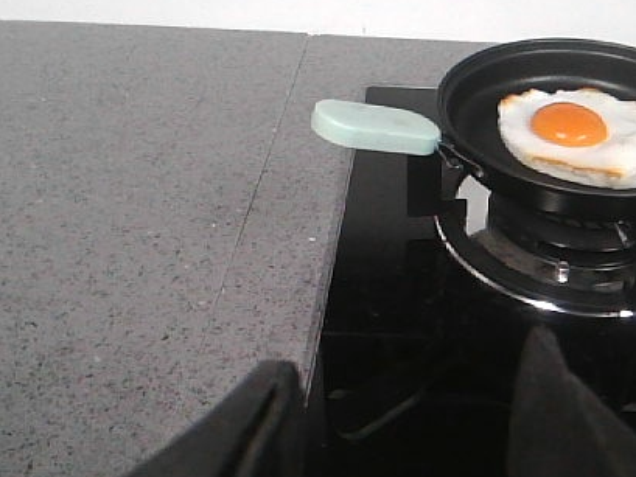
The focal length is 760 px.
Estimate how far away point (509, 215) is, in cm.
43.9
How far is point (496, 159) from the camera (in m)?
0.409
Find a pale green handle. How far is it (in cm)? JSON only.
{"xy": [344, 121], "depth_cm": 33.6}
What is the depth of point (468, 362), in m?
0.386
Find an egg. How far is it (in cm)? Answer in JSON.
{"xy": [593, 137], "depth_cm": 41.5}
